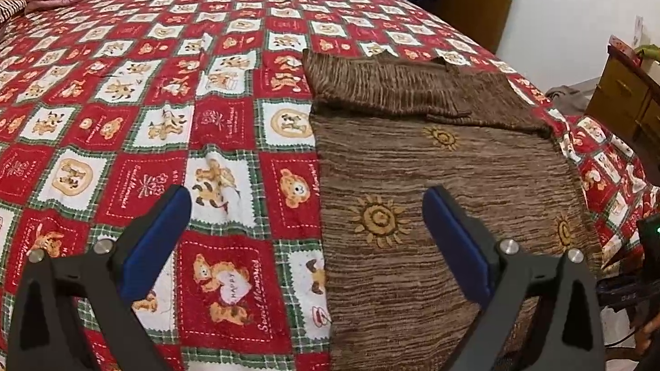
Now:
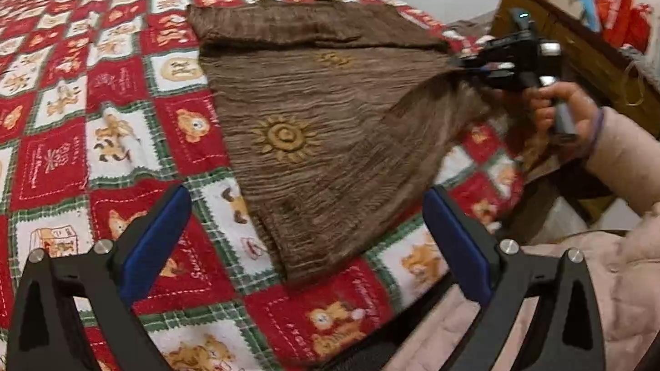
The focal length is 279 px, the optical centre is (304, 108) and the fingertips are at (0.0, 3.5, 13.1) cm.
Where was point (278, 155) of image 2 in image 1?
[368, 237]
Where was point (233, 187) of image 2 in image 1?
[318, 260]
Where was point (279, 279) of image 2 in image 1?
[333, 348]
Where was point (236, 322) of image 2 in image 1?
out of view
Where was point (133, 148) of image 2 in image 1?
[231, 201]
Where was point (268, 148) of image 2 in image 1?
[360, 228]
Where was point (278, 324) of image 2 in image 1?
out of view
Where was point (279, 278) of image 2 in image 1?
[334, 347]
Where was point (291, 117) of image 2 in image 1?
[389, 200]
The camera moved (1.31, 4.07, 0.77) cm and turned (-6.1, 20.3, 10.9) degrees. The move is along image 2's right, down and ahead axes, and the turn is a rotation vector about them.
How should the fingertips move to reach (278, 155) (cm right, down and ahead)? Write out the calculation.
In image 1: (368, 237)
Lens distortion: too large to triangulate
Depth ≈ 21.5 cm
Right of the camera = (x - centre x) * depth / focal length = (278 - 304) * 21.5 / 279 = -2.0 cm
Down from the camera = (y - centre y) * depth / focal length = (155 - 108) * 21.5 / 279 = 3.6 cm
From the fingertips = (right, down, depth) - fingertips = (-2.0, 3.6, 21.5) - (0.0, 3.5, 13.1) = (-2.0, 0.1, 8.4) cm
Is that point where the fingertips would close? no
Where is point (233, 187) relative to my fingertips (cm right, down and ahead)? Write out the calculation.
In image 1: (318, 260)
Lens distortion: too large to triangulate
Depth ≈ 18.8 cm
Right of the camera ≈ -5.1 cm
Down from the camera ≈ 5.6 cm
From the fingertips = (right, down, depth) - fingertips = (-5.1, 5.6, 18.8) - (0.0, 3.5, 13.1) = (-5.1, 2.1, 5.7) cm
Is that point where the fingertips would close? no
